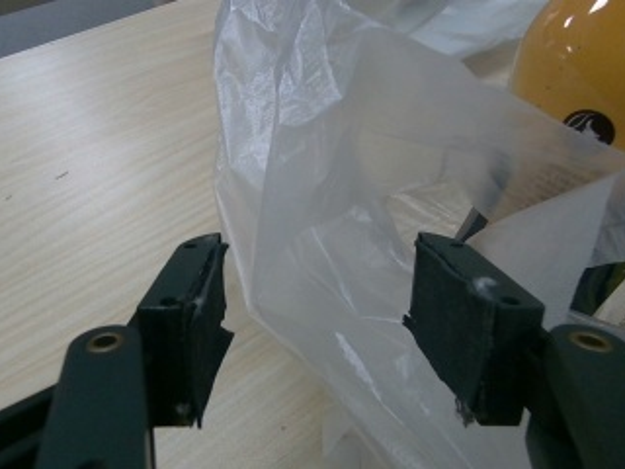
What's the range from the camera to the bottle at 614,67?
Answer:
9.1 centimeters, roughly.
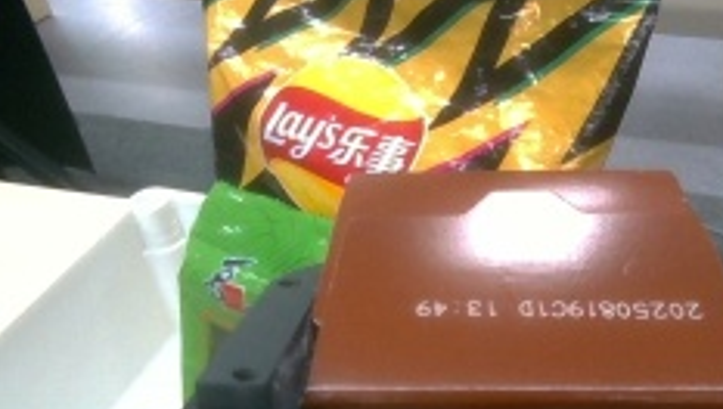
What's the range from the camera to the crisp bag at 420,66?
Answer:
20.9 centimeters, roughly.
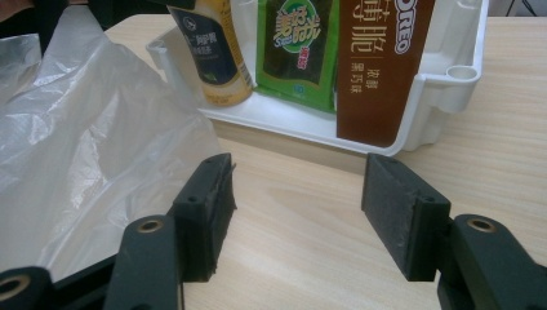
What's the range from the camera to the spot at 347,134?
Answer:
23.9 centimeters, roughly.
